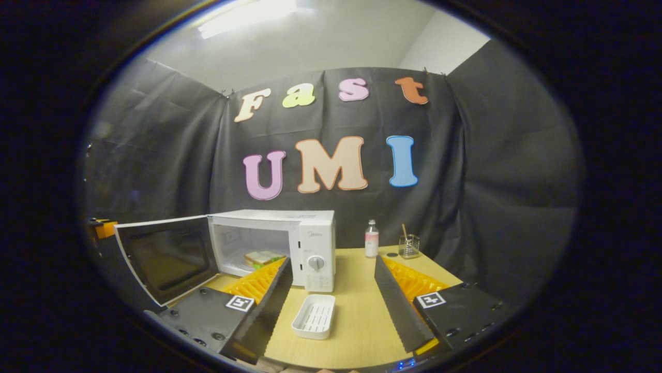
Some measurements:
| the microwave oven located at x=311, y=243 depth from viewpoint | 0.393 m |
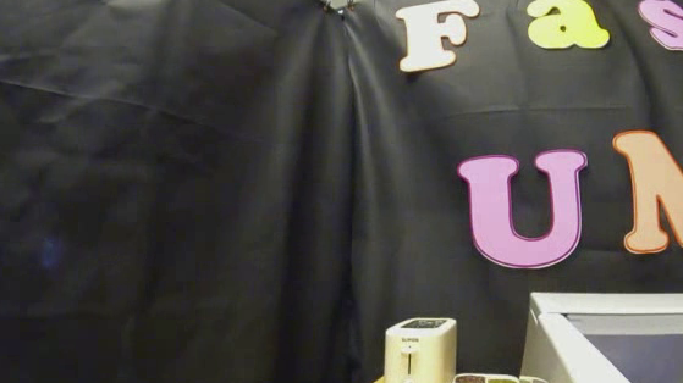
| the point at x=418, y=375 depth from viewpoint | 0.681 m |
